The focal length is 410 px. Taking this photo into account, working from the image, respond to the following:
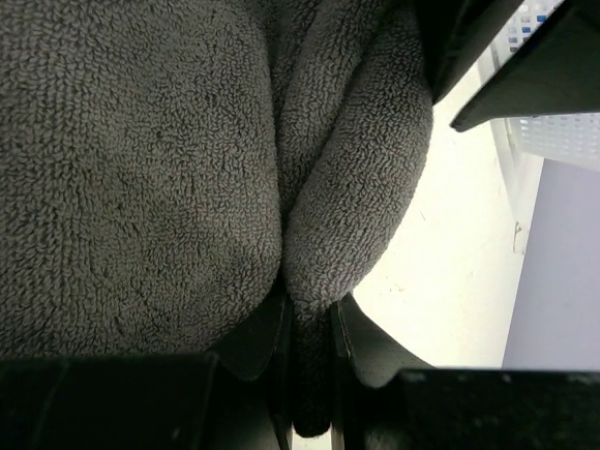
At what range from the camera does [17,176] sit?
9.9cm

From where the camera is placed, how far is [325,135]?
13.7 centimetres

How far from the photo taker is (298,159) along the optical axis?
0.14m

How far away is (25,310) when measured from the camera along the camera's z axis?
0.332 ft

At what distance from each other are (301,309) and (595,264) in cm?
68.1

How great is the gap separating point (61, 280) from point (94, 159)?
1.29 inches

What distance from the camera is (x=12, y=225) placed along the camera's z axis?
0.10 metres

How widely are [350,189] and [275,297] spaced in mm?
39

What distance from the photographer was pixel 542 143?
0.46m

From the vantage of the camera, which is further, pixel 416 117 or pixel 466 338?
pixel 466 338

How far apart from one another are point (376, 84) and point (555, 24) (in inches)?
2.15

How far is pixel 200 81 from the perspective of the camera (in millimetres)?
131

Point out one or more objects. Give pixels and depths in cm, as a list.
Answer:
- grey towel (131, 171): 11.7 cm

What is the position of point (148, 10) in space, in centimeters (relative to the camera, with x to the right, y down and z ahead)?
(-4.3, -6.1, 11.8)

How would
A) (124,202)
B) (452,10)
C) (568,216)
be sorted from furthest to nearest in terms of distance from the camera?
(568,216) → (124,202) → (452,10)

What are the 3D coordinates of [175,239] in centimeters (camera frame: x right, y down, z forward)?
(-3.8, 0.4, 12.5)

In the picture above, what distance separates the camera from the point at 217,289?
129mm

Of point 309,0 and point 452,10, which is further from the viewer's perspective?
point 309,0
